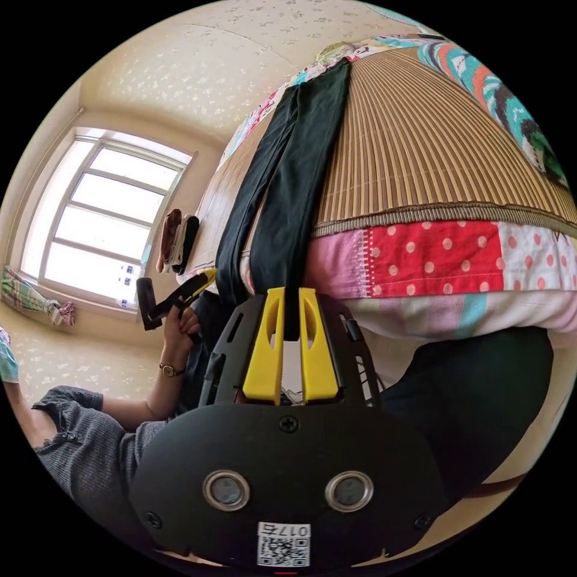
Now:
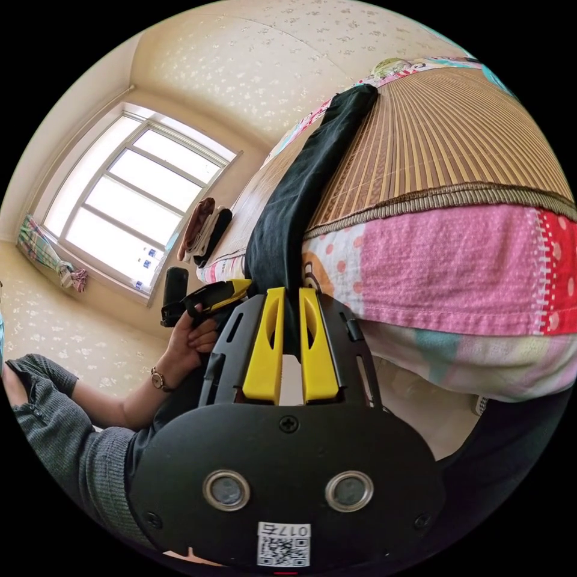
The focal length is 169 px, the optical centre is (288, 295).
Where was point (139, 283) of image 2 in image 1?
[124, 301]
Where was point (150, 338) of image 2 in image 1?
[147, 350]
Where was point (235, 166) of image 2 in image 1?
[193, 168]
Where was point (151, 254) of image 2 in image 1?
[129, 271]
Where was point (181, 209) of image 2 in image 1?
[148, 221]
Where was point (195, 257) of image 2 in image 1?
[173, 267]
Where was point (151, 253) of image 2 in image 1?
[129, 270]
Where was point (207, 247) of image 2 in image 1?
[182, 255]
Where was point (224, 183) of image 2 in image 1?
[185, 187]
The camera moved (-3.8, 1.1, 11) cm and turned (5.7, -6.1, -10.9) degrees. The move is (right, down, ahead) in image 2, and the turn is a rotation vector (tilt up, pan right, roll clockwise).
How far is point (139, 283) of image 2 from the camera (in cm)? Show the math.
Same point in image 1: (124, 301)
Lens distortion: too large to triangulate
Depth ≈ 125.2 cm
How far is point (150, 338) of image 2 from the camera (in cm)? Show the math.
Same point in image 1: (147, 350)
Lens distortion: too large to triangulate
Depth ≈ 125.1 cm
